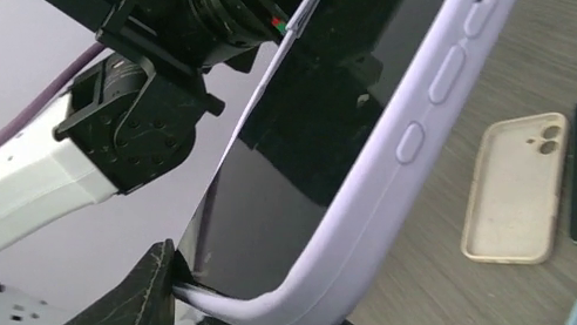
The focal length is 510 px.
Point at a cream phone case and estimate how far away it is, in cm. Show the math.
Location: (507, 237)
Edges: (473, 180), (559, 193)
Size in pixels = sqrt((559 - 473)^2 + (193 - 180)^2) = 87 px
Physical size: about 8.1 cm
Depth = focal length * physical size / size in pixels = 510 * 8.1 / 87 = 47.5 cm
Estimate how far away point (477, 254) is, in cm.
47.8
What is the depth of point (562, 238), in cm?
42.9
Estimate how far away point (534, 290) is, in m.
0.427
